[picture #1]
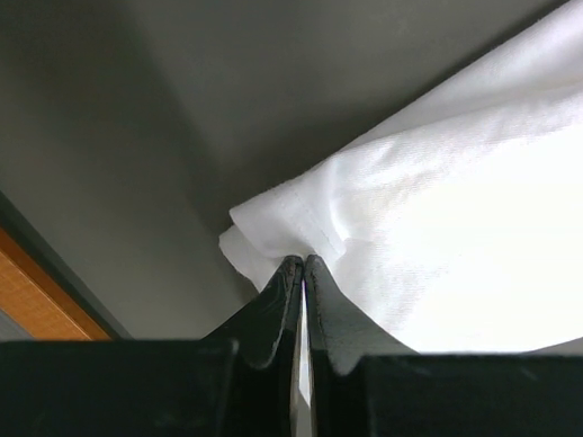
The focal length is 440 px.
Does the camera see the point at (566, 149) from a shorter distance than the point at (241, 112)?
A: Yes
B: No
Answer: A
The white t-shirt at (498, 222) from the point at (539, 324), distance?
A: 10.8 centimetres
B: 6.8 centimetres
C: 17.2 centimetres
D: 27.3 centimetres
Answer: B
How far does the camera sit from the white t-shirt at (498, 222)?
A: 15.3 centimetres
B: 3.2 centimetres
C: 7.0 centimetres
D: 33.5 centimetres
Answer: A
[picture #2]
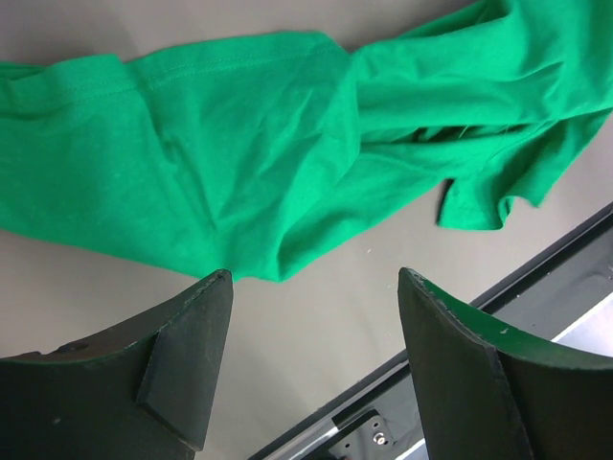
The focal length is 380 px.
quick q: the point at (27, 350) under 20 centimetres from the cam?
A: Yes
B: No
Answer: B
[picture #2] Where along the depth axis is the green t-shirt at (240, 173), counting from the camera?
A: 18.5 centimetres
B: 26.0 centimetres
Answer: B
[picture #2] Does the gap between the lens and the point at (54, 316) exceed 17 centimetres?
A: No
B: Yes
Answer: B
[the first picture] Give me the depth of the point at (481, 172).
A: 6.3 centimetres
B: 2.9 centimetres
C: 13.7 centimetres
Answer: C
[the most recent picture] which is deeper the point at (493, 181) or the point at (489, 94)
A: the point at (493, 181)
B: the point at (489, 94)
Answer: A
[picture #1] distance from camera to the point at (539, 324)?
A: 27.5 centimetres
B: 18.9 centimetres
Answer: B
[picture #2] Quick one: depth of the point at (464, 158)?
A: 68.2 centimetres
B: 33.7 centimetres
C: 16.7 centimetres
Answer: B
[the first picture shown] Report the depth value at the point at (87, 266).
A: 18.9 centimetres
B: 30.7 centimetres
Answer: A
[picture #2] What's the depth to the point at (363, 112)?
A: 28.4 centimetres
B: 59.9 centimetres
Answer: A
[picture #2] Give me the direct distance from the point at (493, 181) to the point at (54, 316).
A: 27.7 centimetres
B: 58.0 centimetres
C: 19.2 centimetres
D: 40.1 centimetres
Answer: D
